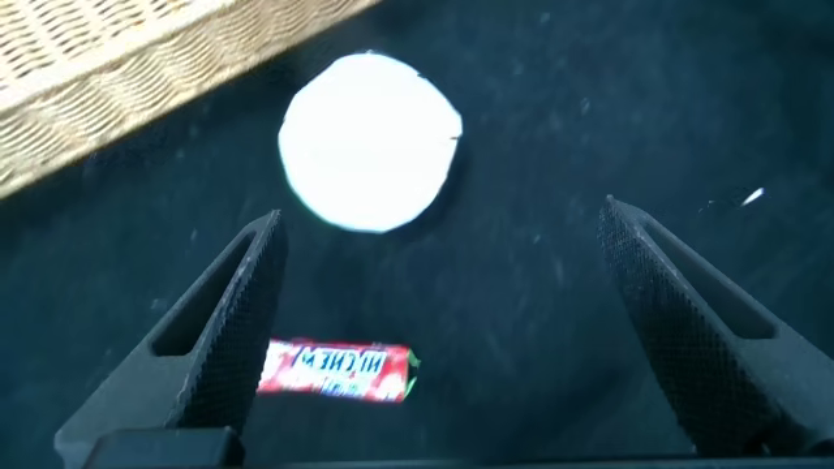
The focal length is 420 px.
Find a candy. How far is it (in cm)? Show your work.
Location: (338, 371)
Edges: (333, 395), (336, 343)
Apparent size = sqrt((336 - 333)^2 + (395 - 343)^2) = 52 px
Actual size ≈ 2.8 cm
Depth = focal length * actual size / apparent size = 420 * 2.8 / 52 = 22.6 cm
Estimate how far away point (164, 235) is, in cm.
25.0
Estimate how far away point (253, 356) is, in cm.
9.8
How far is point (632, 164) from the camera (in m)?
0.306
